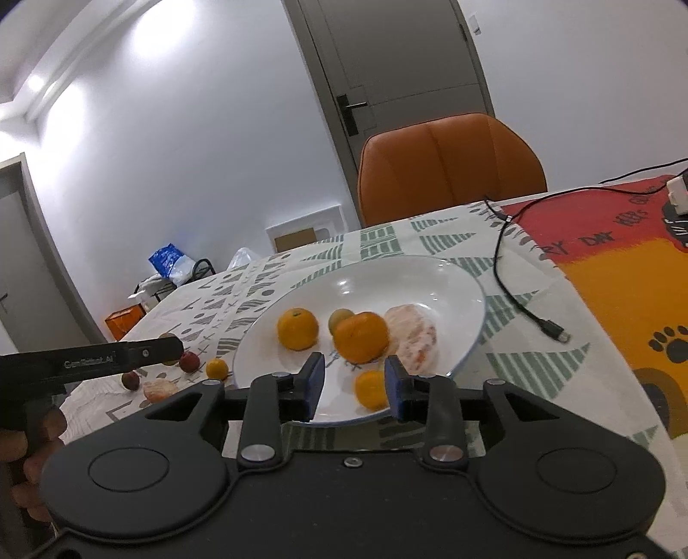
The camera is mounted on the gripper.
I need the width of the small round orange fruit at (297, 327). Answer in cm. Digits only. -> 3.9
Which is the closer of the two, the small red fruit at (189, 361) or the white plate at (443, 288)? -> white plate
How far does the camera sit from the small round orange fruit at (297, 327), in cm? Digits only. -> 28.5
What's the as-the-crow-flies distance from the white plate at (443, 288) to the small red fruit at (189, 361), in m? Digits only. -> 0.285
